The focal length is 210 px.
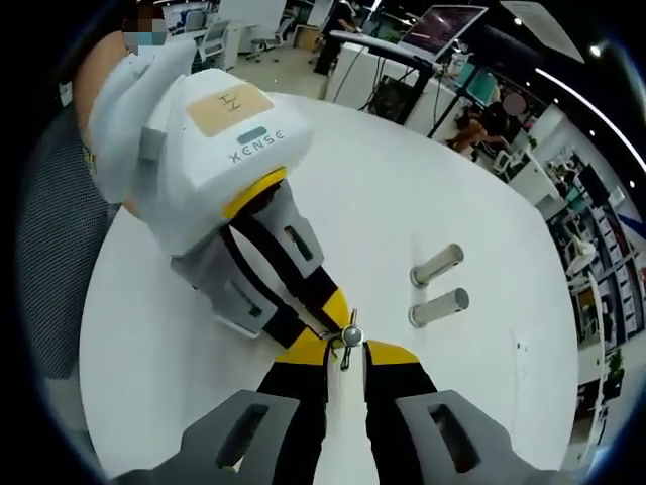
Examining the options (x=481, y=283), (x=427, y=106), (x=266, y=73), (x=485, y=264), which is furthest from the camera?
(x=266, y=73)

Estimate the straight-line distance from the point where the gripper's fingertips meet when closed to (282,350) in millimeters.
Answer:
61

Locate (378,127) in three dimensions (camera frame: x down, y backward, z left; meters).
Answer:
(-0.242, -0.385, -0.084)

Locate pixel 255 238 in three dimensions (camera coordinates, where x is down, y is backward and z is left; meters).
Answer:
(-0.004, -0.122, 0.048)

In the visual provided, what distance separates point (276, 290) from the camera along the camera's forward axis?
17.8 cm

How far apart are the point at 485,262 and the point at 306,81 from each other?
10.050ft

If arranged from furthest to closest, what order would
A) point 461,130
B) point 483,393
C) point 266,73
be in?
1. point 266,73
2. point 461,130
3. point 483,393

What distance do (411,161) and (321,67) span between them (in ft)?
11.369

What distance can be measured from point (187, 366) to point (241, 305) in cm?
9.6

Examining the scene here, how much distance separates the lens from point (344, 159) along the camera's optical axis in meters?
0.295

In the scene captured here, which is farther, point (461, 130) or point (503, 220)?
point (461, 130)

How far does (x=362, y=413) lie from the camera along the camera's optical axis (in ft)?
0.471

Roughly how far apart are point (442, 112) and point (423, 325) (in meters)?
1.969

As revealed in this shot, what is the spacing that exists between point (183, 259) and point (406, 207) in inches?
10.54

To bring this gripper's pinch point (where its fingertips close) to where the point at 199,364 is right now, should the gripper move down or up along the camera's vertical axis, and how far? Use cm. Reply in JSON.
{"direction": "down", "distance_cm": 3.3}

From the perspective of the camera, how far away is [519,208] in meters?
0.480

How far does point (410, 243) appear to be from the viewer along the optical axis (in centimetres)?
25.2

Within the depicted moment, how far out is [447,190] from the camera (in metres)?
0.346

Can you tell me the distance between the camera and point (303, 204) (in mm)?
232

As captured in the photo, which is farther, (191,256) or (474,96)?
(474,96)

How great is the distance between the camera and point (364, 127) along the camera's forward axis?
0.367 m

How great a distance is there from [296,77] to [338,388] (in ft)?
10.827

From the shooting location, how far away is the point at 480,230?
324mm

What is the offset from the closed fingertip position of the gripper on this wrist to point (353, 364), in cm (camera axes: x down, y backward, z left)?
(4.0, -4.0, -1.1)

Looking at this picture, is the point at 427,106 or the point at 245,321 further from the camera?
the point at 427,106

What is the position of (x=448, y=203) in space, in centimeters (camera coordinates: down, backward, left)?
(-7.3, -32.5, -19.1)

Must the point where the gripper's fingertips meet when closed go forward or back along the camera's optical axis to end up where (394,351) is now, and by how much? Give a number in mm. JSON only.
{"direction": "back", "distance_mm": 33}
